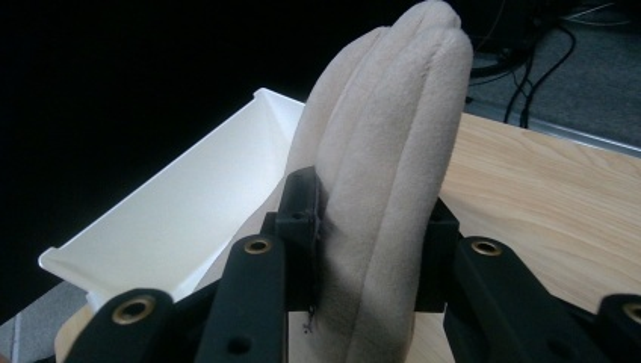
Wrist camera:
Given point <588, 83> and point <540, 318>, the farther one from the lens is point <588, 83>.
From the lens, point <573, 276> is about 0.28 metres away.
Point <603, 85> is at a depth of 1.22 metres.
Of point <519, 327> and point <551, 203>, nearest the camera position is point <519, 327>.
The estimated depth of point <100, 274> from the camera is 0.35 metres.
